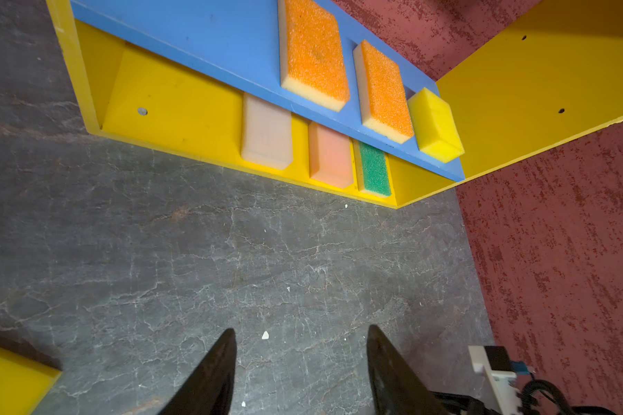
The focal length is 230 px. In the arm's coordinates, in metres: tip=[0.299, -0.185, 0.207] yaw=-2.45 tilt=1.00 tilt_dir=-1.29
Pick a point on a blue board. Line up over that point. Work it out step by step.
Blue board: at (219, 36)
Going straight down, the gripper lands at: (198, 326)
Gap right in the picture: about -0.046 m (as if seen from straight overhead; perspective puts the point's pixel right of the landing spot)
Gap up in the picture: about 0.211 m
Picture right, in the arm's axes = (cos(yaw), sin(yaw)) = (cos(-2.45), sin(-2.45)) = (-0.770, -0.638)
Picture up, in the arm's axes = (-sin(yaw), cos(yaw)) = (0.638, -0.770)
Move = gap right * picture right + gap up * picture up = -0.046 * (-0.770, -0.638) + 0.211 * (0.638, -0.770) = (0.170, -0.133) m
Goal = tip + move = (0.299, -0.185) + (0.170, -0.133) = (0.469, -0.318) m
Length of the move = sqrt(0.170^2 + (-0.133)^2) = 0.216 m
Already lined up (within 0.02 m)? 0.216 >= 0.02, so no
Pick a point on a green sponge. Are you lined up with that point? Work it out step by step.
Green sponge: at (370, 157)
Going straight down, the gripper lands at: (198, 326)
Gap right in the picture: about 0.263 m
Gap up in the picture: about 0.272 m
Picture right, in the arm's axes = (cos(yaw), sin(yaw)) = (cos(-2.45), sin(-2.45)) = (-0.770, -0.638)
Picture up, in the arm's axes = (-sin(yaw), cos(yaw)) = (0.638, -0.770)
Move = gap right * picture right + gap up * picture up = 0.263 * (-0.770, -0.638) + 0.272 * (0.638, -0.770) = (-0.029, -0.377) m
Goal = tip + move = (0.299, -0.185) + (-0.029, -0.377) = (0.270, -0.562) m
Length of the move = sqrt((-0.029)^2 + (-0.377)^2) = 0.378 m
Lined up (within 0.02 m)? 0.378 >= 0.02, so no
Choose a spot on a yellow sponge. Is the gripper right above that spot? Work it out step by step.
Yellow sponge: at (439, 141)
Going straight down, the gripper lands at: (198, 326)
Gap right in the picture: about 0.234 m
Gap up in the picture: about 0.206 m
Picture right, in the arm's axes = (cos(yaw), sin(yaw)) = (cos(-2.45), sin(-2.45)) = (-0.770, -0.638)
Picture up, in the arm's axes = (-sin(yaw), cos(yaw)) = (0.638, -0.770)
Move = gap right * picture right + gap up * picture up = 0.234 * (-0.770, -0.638) + 0.206 * (0.638, -0.770) = (-0.049, -0.308) m
Goal = tip + move = (0.299, -0.185) + (-0.049, -0.308) = (0.250, -0.493) m
Length of the move = sqrt((-0.049)^2 + (-0.308)^2) = 0.312 m
Lined up (within 0.02 m)? 0.312 >= 0.02, so no
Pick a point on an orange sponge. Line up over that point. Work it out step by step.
Orange sponge: at (314, 78)
Going straight down, the gripper lands at: (198, 326)
Gap right in the picture: about 0.037 m
Gap up in the picture: about 0.197 m
Picture right, in the arm's axes = (cos(yaw), sin(yaw)) = (cos(-2.45), sin(-2.45)) = (-0.770, -0.638)
Picture up, in the arm's axes = (-sin(yaw), cos(yaw)) = (0.638, -0.770)
Move = gap right * picture right + gap up * picture up = 0.037 * (-0.770, -0.638) + 0.197 * (0.638, -0.770) = (0.097, -0.175) m
Goal = tip + move = (0.299, -0.185) + (0.097, -0.175) = (0.396, -0.360) m
Length of the move = sqrt(0.097^2 + (-0.175)^2) = 0.200 m
Already lined up (within 0.02 m)? 0.200 >= 0.02, so no
